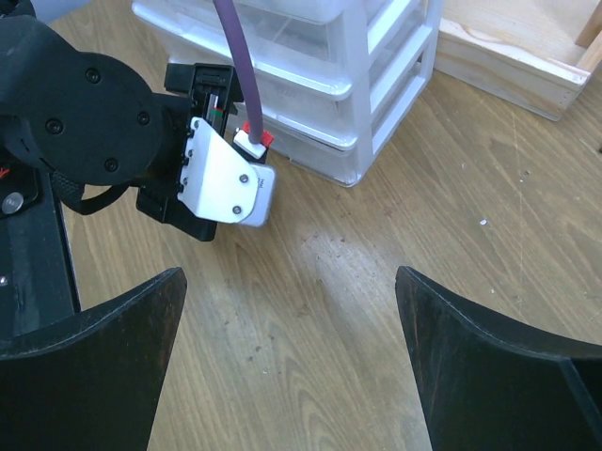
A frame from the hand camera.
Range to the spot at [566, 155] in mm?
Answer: 353
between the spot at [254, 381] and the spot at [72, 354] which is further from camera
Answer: spot at [254, 381]
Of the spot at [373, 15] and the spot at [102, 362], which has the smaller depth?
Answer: spot at [102, 362]
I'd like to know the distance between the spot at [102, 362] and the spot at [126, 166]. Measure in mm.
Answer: 112
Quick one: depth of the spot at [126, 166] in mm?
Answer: 176
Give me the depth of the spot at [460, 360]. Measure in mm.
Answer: 88
